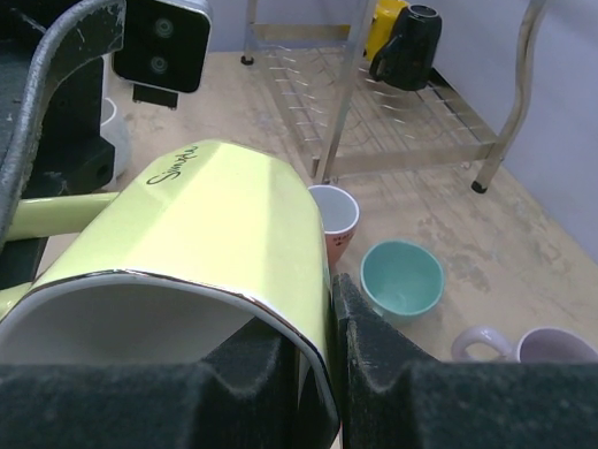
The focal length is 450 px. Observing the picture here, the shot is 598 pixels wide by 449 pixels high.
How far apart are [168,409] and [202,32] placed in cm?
21.5

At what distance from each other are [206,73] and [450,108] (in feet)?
1.359

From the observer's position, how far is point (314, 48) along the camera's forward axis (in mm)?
882

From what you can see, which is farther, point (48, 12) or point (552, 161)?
point (552, 161)

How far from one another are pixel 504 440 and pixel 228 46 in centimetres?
93.5

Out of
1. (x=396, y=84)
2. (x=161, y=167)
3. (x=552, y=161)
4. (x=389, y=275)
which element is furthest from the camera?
(x=396, y=84)

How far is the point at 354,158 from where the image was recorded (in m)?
0.550

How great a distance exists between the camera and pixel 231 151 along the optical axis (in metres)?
0.152

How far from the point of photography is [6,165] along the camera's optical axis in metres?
0.114

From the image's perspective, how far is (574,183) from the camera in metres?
0.600

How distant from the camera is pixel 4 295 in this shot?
0.122 metres

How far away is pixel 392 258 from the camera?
0.485m

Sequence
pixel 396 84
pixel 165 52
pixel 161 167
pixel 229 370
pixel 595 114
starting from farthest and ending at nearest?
pixel 396 84 → pixel 595 114 → pixel 165 52 → pixel 161 167 → pixel 229 370

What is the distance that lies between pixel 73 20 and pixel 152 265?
10.7 centimetres

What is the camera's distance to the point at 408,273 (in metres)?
0.488

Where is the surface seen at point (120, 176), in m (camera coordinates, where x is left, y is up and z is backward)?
(0.226, 0.060, -0.582)

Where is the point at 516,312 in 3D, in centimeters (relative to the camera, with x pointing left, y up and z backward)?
(-25.4, -10.2, -51.0)

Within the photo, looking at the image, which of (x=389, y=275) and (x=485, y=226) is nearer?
(x=389, y=275)

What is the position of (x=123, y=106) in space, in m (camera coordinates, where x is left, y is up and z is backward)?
(0.262, 0.176, -0.688)

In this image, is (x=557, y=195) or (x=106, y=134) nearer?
(x=106, y=134)

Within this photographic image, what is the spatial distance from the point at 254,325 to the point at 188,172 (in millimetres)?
54

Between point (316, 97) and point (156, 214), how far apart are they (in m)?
0.704

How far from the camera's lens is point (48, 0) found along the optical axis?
0.157 meters
